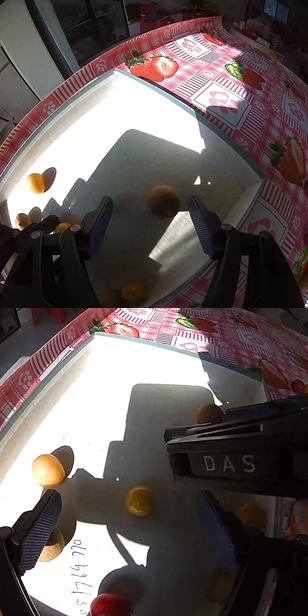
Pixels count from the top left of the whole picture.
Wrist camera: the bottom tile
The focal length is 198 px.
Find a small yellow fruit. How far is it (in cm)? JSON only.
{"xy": [138, 501], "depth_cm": 11.9}
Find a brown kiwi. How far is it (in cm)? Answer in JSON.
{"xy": [210, 413], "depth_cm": 15.7}
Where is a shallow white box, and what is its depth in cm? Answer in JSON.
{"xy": [50, 417], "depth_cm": 17.4}
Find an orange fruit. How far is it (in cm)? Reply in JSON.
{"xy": [48, 469], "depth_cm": 12.6}
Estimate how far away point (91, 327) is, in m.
0.251
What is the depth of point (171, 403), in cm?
18.6
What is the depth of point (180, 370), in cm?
20.5
